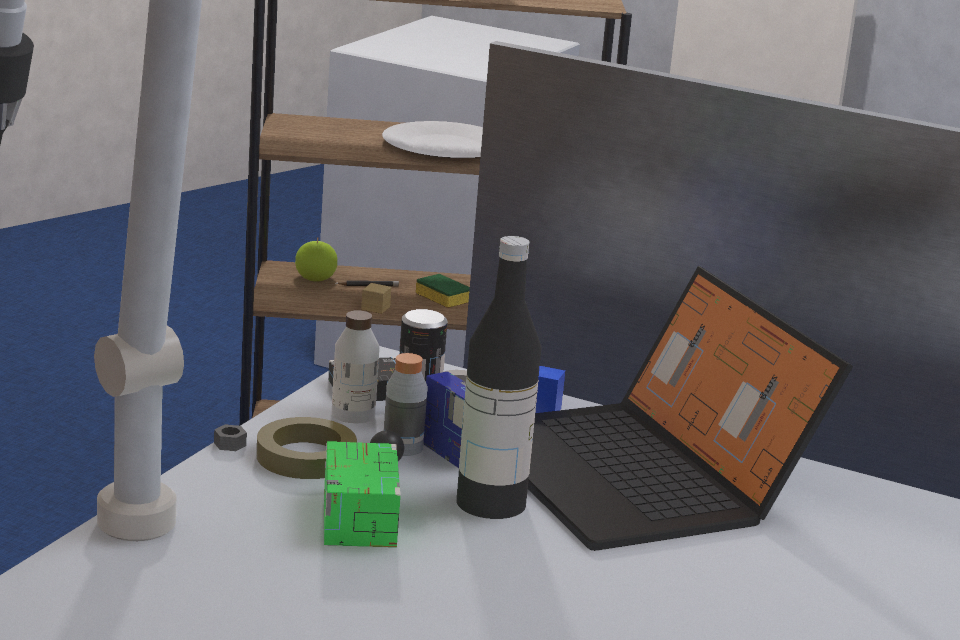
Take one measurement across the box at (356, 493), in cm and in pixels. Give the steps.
Actual size ≈ 7.7 cm
Endpoints: (324, 493), (400, 495)
Size in the image = sqrt((400 - 324)^2 + (495 - 493)^2) = 76 px
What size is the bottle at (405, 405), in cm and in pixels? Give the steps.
Actual size ≈ 10.0 cm
Endpoints: (403, 441), (409, 353)
Size in the image = sqrt((409 - 403)^2 + (441 - 353)^2) = 88 px
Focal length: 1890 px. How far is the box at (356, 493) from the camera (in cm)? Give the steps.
Distance from the camera = focal length * actual size / size in the image = 1890 * 7.7 / 76 = 191.5 cm
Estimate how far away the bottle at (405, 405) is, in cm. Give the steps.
Distance from the camera = focal length * actual size / size in the image = 1890 * 10.0 / 88 = 214.8 cm
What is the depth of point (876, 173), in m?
2.411
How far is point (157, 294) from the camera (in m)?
1.824
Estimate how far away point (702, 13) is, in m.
5.282
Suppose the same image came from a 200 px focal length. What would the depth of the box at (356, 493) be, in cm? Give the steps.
Distance from the camera = focal length * actual size / size in the image = 200 * 7.7 / 76 = 20.3 cm
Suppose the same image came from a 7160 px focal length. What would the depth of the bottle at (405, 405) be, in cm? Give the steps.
Distance from the camera = focal length * actual size / size in the image = 7160 * 10.0 / 88 = 813.6 cm
